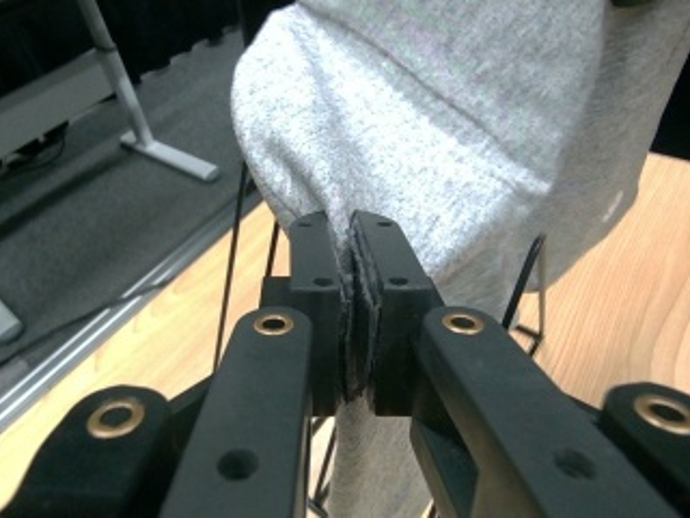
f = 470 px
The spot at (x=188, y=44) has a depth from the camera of 2.239 m.
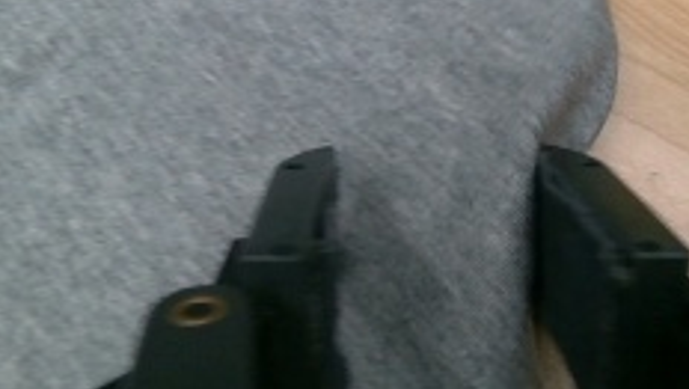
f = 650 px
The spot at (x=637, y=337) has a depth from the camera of 0.069 m.
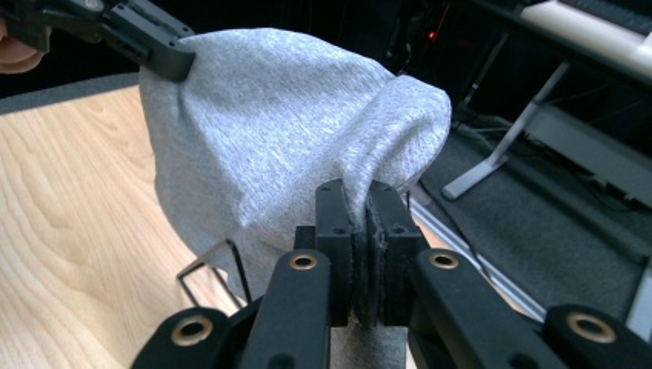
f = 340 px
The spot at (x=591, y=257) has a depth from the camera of 1.364 m.
